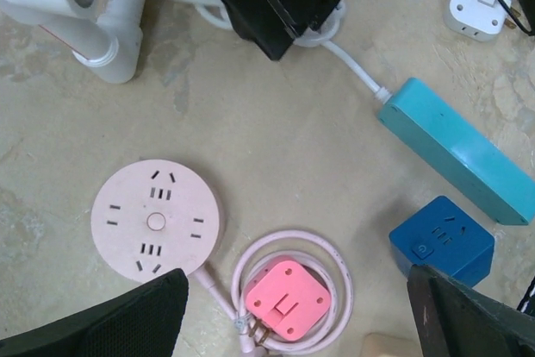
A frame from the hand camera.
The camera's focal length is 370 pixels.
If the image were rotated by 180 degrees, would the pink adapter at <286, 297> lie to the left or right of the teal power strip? Right
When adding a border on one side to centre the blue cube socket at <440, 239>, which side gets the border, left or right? Right
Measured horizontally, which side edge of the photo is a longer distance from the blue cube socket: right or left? Left
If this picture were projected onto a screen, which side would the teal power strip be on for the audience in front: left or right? Right
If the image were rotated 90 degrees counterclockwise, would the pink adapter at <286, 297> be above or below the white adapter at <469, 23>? Below
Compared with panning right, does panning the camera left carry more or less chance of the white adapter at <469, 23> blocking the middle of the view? Less
